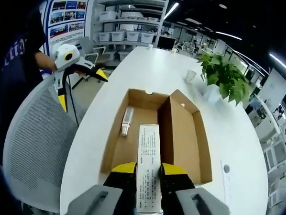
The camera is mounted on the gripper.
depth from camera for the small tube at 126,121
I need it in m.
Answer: Roughly 0.327 m from the viewpoint.
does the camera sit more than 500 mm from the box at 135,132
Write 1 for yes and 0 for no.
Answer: 0
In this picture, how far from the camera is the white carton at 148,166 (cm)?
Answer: About 9.9 cm.
